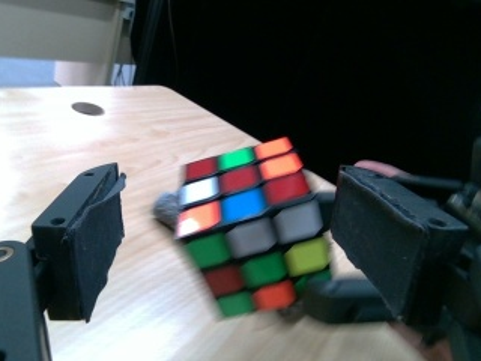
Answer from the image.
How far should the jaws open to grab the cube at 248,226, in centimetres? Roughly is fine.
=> 6 cm
